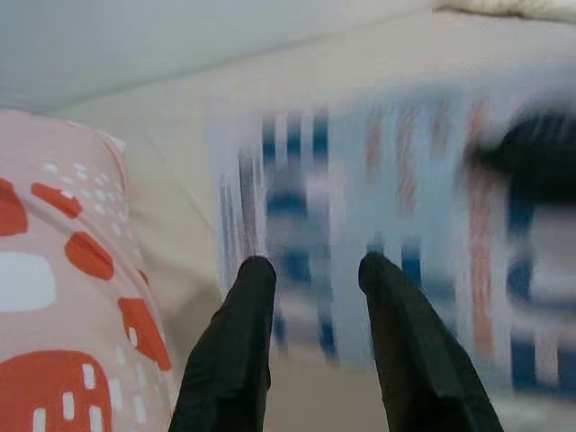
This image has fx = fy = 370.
(1) From this vantage point, how far off is the spot at <408, 288>? Reply in plain English.
Solution: Its depth is about 84 mm.
(2) nearer the camera? the spot at <166, 311> or the spot at <481, 395>
Reply in plain English.
Solution: the spot at <481, 395>
(3) Depth-wise, which is further back, the spot at <139, 253> or the spot at <97, 352>? Reply in plain English.
Solution: The spot at <139, 253> is deeper.
(4) How far away does the spot at <206, 335> sit from the point where this was shot? Reply in plain English.
Solution: I'd say 72 mm.
(5) If I drew a straight line from the spot at <481, 395> to the spot at <166, 311>, how long would it be? Reply in plain English.
Solution: About 347 mm apart.
(6) If I drew a straight line from the spot at <408, 288> to the spot at <130, 186>, how long would it be? Reply in plain English.
Solution: I'd say 529 mm.
(7) Estimate the camera's range to the spot at <130, 186>. Reply in plain English.
Solution: About 540 mm.
(8) If you stretched a string from the spot at <97, 352> straight to the spot at <206, 335>, how long would it be? Reply in plain English.
Solution: The distance is about 213 mm.
